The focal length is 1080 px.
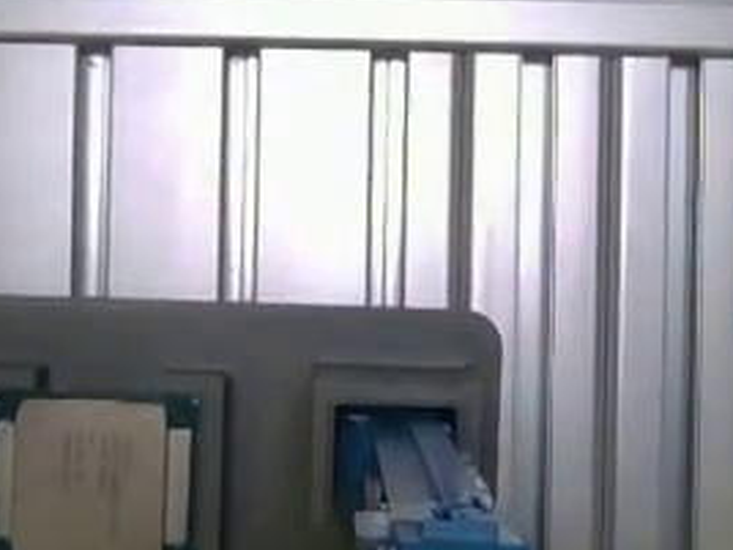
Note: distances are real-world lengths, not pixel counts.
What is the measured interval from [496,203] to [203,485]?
105mm

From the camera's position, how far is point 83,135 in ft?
0.94

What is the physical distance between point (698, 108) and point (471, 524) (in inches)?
7.21

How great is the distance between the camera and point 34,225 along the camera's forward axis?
0.28 metres

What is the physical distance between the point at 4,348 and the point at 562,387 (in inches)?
5.72

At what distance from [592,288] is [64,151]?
0.14m

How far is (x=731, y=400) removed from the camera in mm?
288

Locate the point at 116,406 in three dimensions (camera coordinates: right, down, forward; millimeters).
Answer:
(-61, 32, 263)

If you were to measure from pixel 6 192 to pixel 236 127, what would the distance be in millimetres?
63

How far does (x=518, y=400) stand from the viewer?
28.7 cm

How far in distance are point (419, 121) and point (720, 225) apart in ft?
0.28

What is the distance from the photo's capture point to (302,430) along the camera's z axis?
27.5 cm

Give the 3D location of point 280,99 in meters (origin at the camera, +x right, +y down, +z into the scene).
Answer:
(-0.023, -0.047, 0.286)

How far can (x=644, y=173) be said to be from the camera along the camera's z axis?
0.29 m

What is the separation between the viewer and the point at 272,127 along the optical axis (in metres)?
0.29

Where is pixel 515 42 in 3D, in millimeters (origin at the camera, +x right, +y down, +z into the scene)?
(40, -62, 286)

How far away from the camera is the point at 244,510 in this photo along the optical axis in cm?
27.6

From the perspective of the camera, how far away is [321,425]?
269 mm
